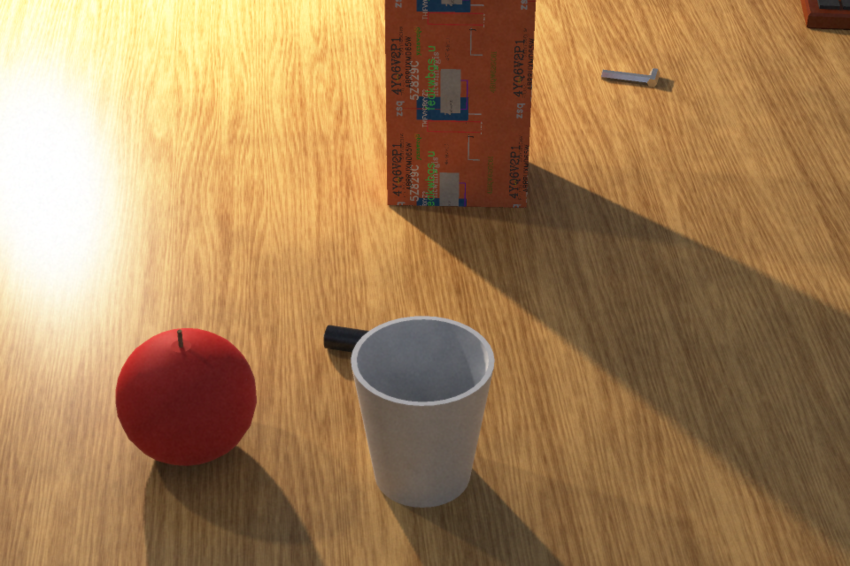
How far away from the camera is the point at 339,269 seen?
1.065 metres

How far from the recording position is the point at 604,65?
50.55 inches

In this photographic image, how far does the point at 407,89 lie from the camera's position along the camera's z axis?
1.071 meters

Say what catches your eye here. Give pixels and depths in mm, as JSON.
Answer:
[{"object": "cup", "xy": [422, 433], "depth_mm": 847}]

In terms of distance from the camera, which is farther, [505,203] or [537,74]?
[537,74]

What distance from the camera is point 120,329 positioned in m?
1.014

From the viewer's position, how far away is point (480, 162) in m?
1.102

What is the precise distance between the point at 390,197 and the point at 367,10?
0.956ft

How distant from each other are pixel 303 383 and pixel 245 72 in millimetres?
379

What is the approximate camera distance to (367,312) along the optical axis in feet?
3.372

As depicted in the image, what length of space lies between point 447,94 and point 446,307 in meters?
0.143

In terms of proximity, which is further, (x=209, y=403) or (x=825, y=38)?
(x=825, y=38)

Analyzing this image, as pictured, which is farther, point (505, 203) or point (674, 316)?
point (505, 203)

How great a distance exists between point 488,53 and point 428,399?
0.255m

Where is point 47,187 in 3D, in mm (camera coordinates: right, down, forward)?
(-259, -66, 1143)

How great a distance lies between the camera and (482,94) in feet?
3.516

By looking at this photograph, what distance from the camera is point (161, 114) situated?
1.222m

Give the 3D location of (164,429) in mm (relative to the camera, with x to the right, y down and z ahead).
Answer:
(-137, 77, 873)
